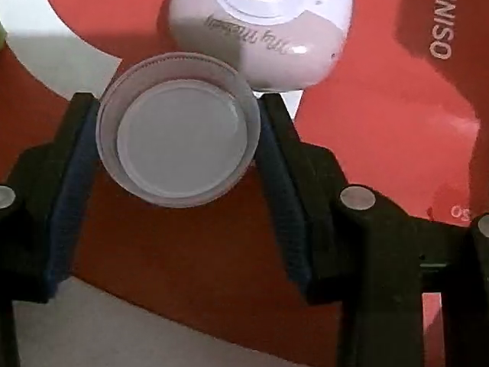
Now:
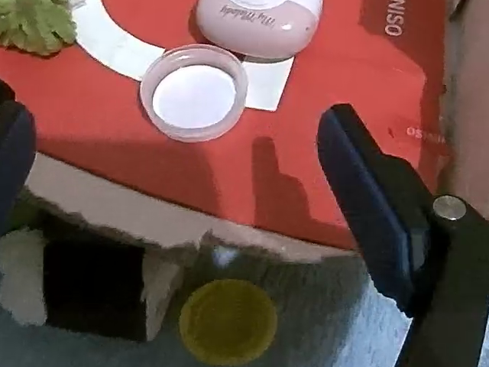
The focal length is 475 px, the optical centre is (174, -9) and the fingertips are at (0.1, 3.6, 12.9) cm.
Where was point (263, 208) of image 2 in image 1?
[261, 313]
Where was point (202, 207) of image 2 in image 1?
[175, 313]
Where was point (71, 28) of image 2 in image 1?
out of view
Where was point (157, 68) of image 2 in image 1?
[124, 87]
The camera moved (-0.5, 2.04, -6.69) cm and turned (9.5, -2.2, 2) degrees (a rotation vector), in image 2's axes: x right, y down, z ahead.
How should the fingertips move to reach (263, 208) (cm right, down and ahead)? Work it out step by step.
Same point in image 1: (261, 313)
Lens distortion: too large to triangulate
Depth ≈ 15.1 cm
Right of the camera ≈ 3.1 cm
Down from the camera ≈ 7.5 cm
From the fingertips = (right, down, depth) - fingertips = (3.1, 7.5, 15.1) - (0.1, 3.6, 12.9) = (3.0, 3.9, 2.2) cm
Would closing now pinch that exact spot? no
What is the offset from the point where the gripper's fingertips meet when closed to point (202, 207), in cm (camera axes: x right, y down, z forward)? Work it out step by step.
Same point in image 1: (175, 313)
Lens distortion: too large to triangulate
Depth ≈ 15.5 cm
Right of the camera ≈ 1.0 cm
Down from the camera ≈ 7.6 cm
From the fingertips = (right, down, depth) - fingertips = (1.0, 7.6, 15.5) - (0.1, 3.6, 12.9) = (0.9, 4.0, 2.6) cm
Would closing now pinch that exact spot? no
